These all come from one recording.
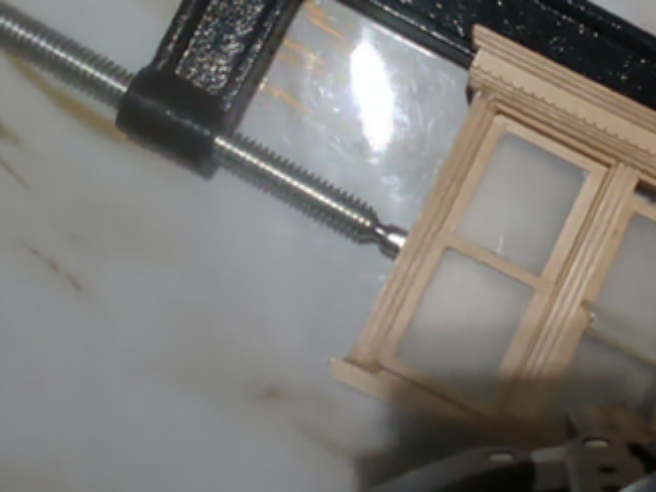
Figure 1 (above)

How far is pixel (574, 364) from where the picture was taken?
Roughly 36.4 cm.
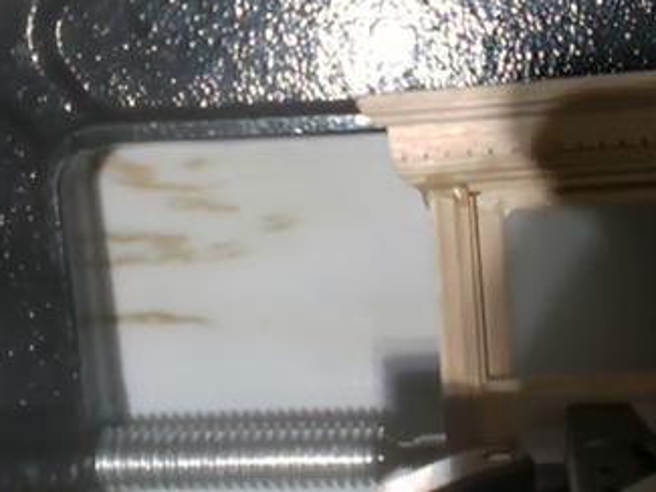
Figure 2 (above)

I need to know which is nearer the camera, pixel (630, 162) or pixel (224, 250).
That would be pixel (630, 162).
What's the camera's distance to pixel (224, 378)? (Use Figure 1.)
39.0 cm or so.
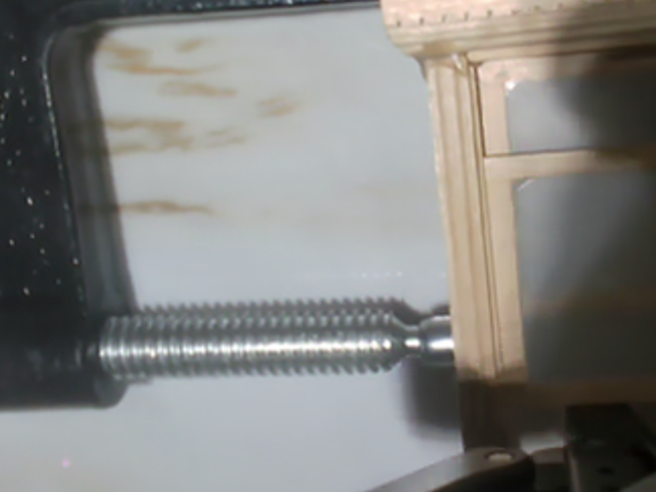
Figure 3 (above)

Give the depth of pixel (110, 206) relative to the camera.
Looks like 23.7 cm.
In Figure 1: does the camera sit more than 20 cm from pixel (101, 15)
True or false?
True
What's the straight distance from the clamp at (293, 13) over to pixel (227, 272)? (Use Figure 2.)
Estimated: 6.8 cm.
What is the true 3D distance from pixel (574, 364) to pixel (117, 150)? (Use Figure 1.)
Best guess: 20.7 cm.
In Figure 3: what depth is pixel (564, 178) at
Looks like 20.2 cm.
